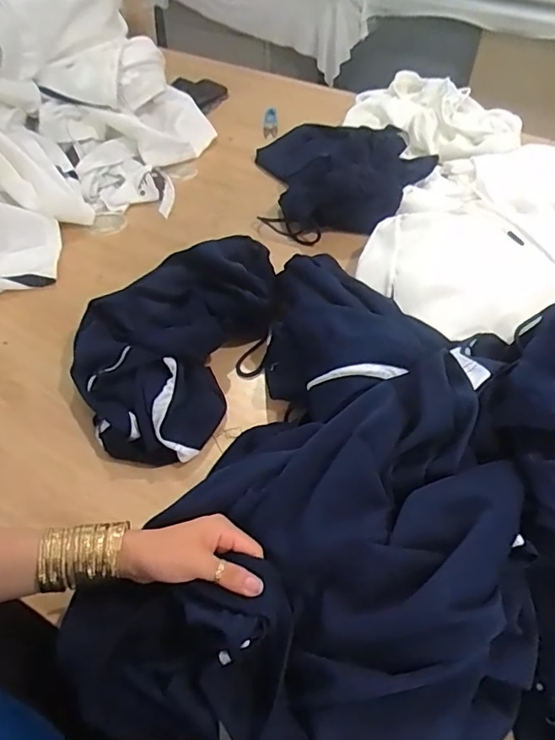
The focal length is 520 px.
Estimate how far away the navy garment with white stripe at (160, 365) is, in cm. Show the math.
Edge pixels: (239, 235), (122, 461)
Real size ≈ 32.8 cm
Size in the image = √((239 − 122)² + (461 − 235)²) = 254 px
Depth = focal length × real size / size in the image = 520 × 32.8 / 254 = 67.1 cm
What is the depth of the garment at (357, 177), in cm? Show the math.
Edge pixels: (255, 161), (438, 161)
Real size ≈ 32.2 cm
Size in the image = 438 − 255 = 183 px
Depth = focal length × real size / size in the image = 520 × 32.2 / 183 = 91.5 cm
